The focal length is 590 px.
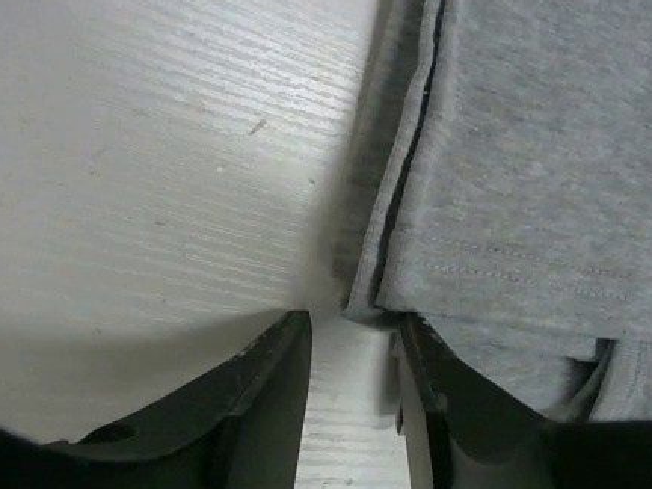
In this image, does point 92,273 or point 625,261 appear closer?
point 92,273

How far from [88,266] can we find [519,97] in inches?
4.56

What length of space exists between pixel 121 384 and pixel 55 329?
0.02m

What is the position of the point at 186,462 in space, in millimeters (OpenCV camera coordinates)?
(-15, 23, 63)

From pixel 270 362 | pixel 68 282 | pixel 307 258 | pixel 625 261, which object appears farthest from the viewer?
pixel 625 261

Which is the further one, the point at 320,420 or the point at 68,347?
the point at 320,420

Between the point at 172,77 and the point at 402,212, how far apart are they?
62 mm

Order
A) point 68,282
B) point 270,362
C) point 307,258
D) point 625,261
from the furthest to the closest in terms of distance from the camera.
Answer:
point 625,261 → point 307,258 → point 68,282 → point 270,362

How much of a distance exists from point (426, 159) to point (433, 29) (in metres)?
0.03

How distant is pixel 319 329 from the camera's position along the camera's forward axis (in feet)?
0.51

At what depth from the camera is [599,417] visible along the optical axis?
18.3cm

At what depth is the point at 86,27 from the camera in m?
0.12

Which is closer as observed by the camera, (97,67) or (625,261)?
(97,67)

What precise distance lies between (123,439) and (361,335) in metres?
0.10

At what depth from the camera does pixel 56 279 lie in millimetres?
128

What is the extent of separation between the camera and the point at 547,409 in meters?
0.18

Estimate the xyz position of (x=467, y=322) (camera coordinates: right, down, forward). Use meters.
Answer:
(0.039, 0.022, 0.161)

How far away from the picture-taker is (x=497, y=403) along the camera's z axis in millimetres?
84

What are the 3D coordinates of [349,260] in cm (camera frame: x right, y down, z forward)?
(0.6, 0.4, 15.8)

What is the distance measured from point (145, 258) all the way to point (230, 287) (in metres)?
0.02

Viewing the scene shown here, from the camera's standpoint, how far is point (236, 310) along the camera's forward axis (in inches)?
5.75

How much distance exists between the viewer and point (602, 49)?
16.5 centimetres

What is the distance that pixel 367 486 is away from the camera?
0.17 meters
